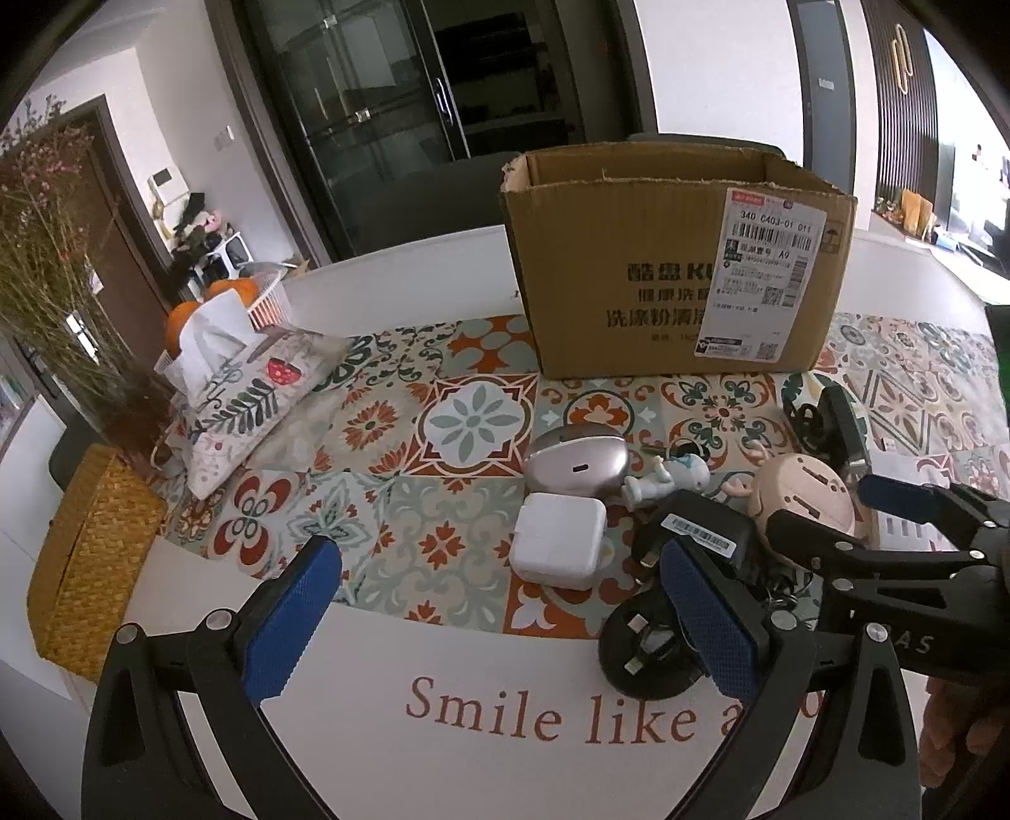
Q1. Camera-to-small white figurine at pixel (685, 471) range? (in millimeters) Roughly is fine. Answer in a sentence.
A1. Looking through the camera, the small white figurine at pixel (685, 471) is about 192 millimeters away.

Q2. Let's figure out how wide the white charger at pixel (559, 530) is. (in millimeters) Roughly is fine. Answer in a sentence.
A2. In reality, the white charger at pixel (559, 530) is 44 millimeters wide.

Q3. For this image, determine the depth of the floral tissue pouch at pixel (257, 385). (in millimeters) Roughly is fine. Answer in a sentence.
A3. From where the picture was taken, the floral tissue pouch at pixel (257, 385) is about 319 millimeters away.

